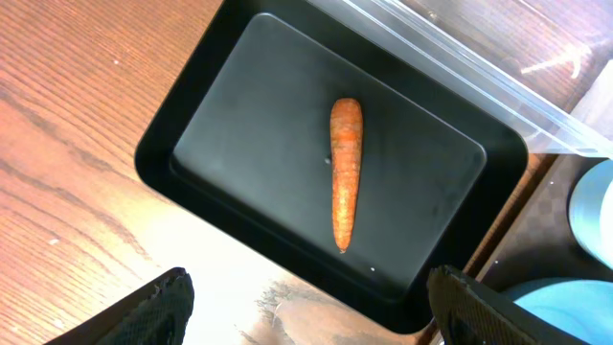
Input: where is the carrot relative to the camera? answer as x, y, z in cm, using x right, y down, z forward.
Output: (3.1, 0.0, 25.6)
